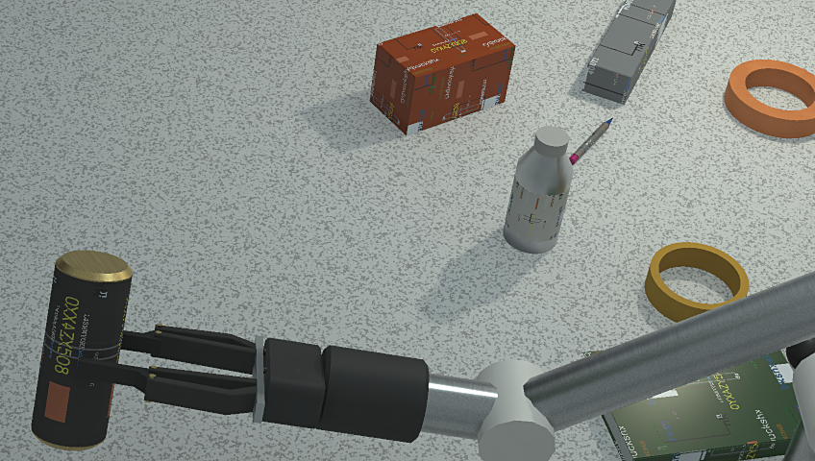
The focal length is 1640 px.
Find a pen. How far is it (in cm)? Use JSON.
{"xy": [589, 141], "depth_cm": 165.5}
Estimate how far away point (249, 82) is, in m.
1.674
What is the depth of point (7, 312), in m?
1.382
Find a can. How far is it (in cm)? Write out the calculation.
Position in the image: (74, 336)
Endpoints: (64, 450), (96, 251)
Apparent span = sqrt((96 - 64)^2 + (450 - 251)^2) = 202 px
Actual span ≈ 14.1 cm
Depth = focal length * actual span / apparent span = 1640 * 14.1 / 202 = 114.5 cm
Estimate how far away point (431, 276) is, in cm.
148.3
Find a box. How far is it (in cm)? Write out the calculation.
Position in the image: (441, 73)
Endpoints: (370, 96), (513, 52)
Apparent span = sqrt((513 - 370)^2 + (96 - 52)^2) = 150 px
Actual span ≈ 15.2 cm
Depth = focal length * actual span / apparent span = 1640 * 15.2 / 150 = 166.2 cm
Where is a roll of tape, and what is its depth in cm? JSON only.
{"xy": [765, 113], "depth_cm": 170.3}
